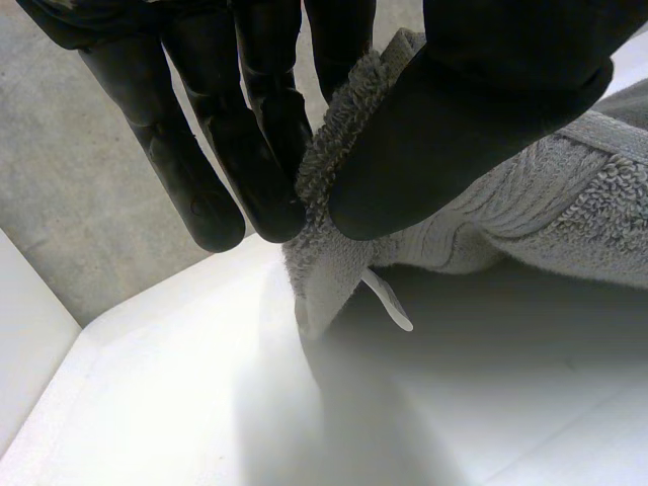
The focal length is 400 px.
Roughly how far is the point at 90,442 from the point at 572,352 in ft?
1.180

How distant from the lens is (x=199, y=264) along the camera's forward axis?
2.091ft

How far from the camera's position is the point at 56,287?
1.972ft

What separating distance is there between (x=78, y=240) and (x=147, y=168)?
0.493 ft

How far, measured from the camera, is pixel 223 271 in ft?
1.850

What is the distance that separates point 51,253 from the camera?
58.9 centimetres

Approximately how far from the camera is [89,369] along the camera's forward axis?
461 millimetres

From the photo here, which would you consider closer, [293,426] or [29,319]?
[293,426]

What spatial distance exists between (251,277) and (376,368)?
0.279 metres

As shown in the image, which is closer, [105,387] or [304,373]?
[304,373]

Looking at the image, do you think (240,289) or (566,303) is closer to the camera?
(566,303)

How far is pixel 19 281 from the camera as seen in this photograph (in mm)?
529

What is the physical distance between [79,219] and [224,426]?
46.3 cm

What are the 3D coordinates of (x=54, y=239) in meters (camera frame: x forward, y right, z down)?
(0.585, -0.402, -0.010)

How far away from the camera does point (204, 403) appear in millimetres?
306

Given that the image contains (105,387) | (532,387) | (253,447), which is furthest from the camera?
(105,387)

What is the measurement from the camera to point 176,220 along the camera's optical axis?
62.7 cm

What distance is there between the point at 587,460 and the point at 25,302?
614 mm

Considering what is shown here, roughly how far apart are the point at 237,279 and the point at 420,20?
51.5 cm

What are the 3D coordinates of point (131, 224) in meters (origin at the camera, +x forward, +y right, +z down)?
(0.610, -0.299, -0.034)

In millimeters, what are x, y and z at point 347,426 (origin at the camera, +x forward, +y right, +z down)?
(225, 13, 102)

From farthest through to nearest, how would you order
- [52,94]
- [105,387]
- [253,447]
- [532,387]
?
1. [52,94]
2. [105,387]
3. [253,447]
4. [532,387]

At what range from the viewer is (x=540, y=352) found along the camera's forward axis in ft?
0.684
